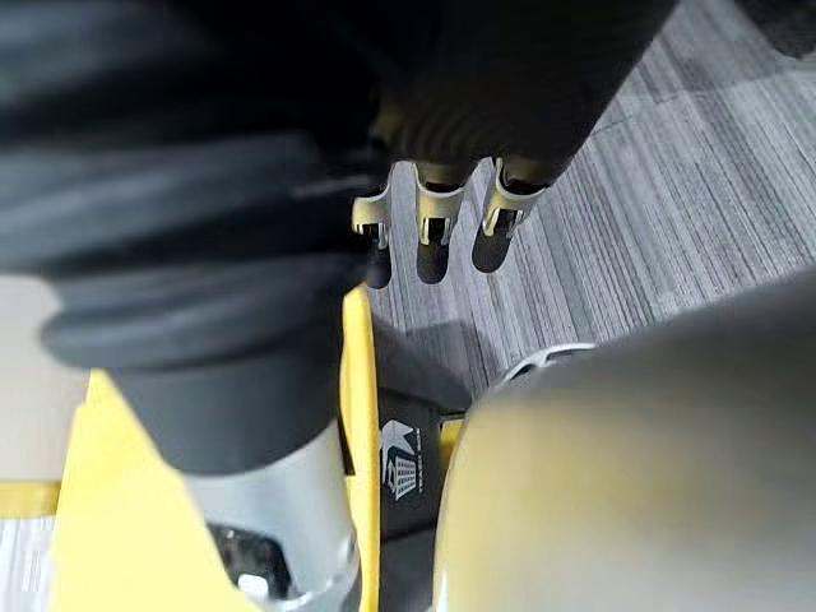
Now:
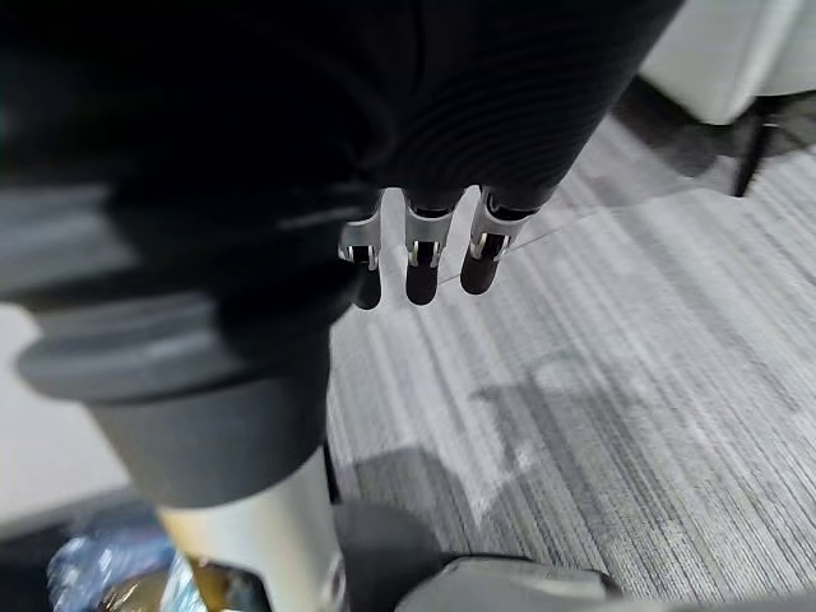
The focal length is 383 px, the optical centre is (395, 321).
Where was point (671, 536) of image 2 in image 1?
hidden
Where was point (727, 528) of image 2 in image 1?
hidden
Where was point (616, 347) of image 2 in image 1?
[665, 238]
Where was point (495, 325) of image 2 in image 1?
[547, 217]
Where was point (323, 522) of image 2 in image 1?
on the gripper
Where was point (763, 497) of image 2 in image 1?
hidden
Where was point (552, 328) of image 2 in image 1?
[603, 219]
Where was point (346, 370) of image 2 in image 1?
[407, 256]
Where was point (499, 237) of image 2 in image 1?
on the gripper
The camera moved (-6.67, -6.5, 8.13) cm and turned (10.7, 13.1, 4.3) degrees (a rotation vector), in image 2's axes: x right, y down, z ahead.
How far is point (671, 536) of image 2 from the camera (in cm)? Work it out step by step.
In image 1: hidden, so can't triangulate
Depth by eye ≈ 42.4 cm
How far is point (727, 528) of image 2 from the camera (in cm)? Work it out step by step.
In image 1: hidden, so can't triangulate
Depth by eye ≈ 41.0 cm
